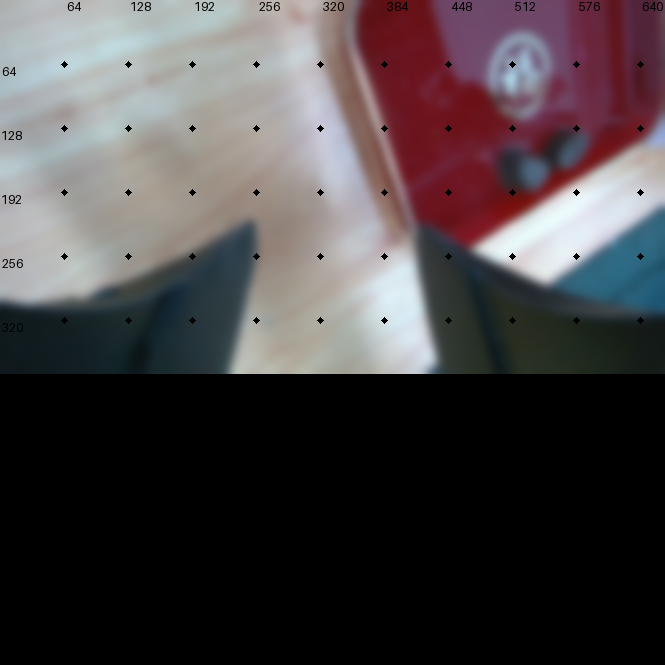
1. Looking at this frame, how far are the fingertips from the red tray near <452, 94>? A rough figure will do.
The red tray near <452, 94> sits 12 centimetres from the gripper's fingertips.
